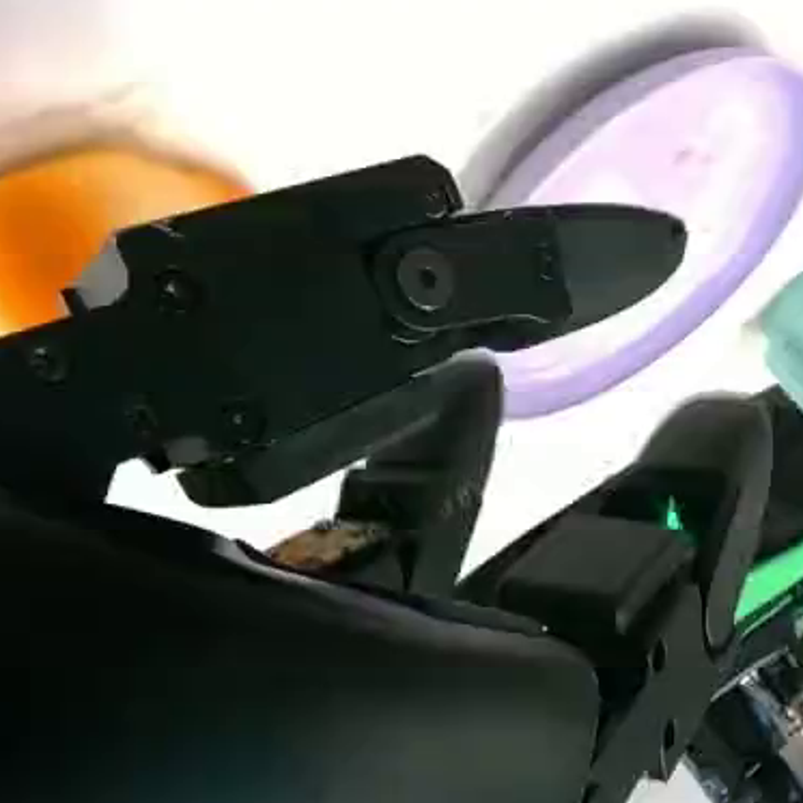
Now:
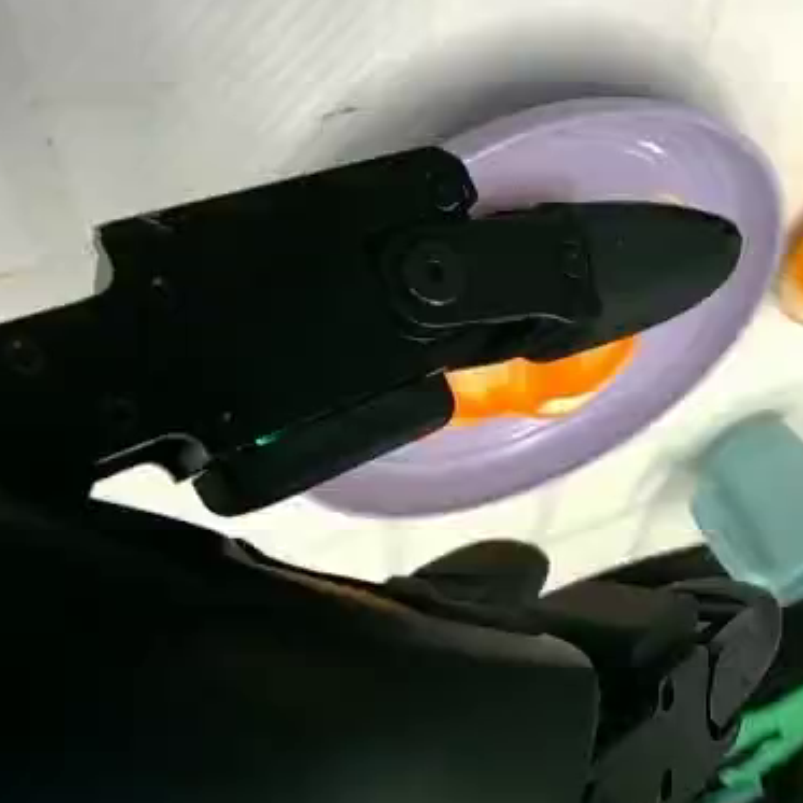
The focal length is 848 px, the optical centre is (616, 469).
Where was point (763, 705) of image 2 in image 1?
out of view
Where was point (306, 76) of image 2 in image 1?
[461, 102]
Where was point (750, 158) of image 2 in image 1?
[795, 72]
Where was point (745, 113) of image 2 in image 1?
[784, 28]
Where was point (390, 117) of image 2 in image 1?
[519, 114]
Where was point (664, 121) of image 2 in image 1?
[727, 65]
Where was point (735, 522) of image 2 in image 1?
out of view
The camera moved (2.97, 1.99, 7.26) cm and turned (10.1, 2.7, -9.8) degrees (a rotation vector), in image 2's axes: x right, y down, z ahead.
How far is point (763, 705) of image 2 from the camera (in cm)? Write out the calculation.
Match in image 1: out of view, so can't triangulate
Estimated depth ≈ 94.2 cm
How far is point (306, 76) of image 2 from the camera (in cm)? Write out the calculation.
Match in image 1: (461, 102)
Lens distortion: small
Without the rotation = (461, 102) rotated by (-10.1, -2.7, 9.8) degrees = (479, 243)
Shift in x = 479 − 306 = 173 px
Pixels from centre = 479 − 616 = -137 px
Depth = (focal length × move right − pixels from centre × move ahead) / shift = (848 × 2.97 − (-137) × 7.26) / 173 = (2518.56 − (-994.62)) / 173 = 3513.18 / 173 = 20.3 cm
